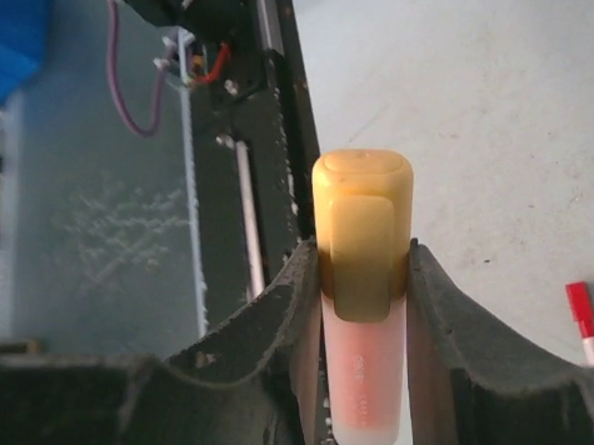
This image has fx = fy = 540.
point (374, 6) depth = 47.4 centimetres
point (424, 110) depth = 42.0 centimetres
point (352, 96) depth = 47.0 centimetres
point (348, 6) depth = 49.4 centimetres
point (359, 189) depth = 12.0 centimetres
